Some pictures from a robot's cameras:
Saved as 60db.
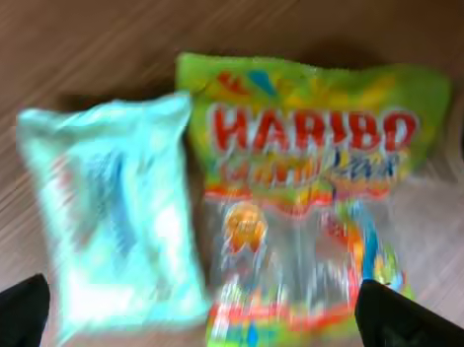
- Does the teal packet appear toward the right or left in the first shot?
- left
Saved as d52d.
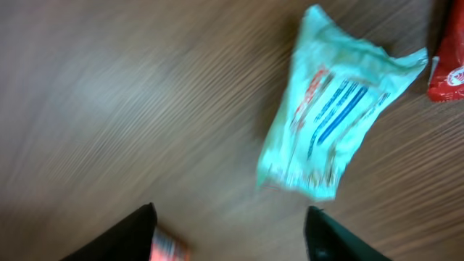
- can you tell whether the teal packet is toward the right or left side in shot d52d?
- right
